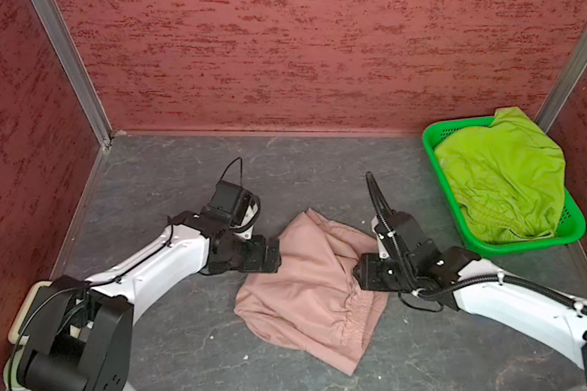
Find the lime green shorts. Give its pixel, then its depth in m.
(505, 177), 1.089 m
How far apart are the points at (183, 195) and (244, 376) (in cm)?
46.2
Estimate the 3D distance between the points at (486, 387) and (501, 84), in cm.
71.8
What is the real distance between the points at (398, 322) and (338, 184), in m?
0.371
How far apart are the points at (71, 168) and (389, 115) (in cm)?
82.8
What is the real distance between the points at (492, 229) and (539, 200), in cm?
13.6
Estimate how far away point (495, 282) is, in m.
0.569
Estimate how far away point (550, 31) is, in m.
1.028
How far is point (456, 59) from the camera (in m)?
1.084
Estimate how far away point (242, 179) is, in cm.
113.8
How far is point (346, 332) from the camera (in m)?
0.837
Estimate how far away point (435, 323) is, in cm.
90.9
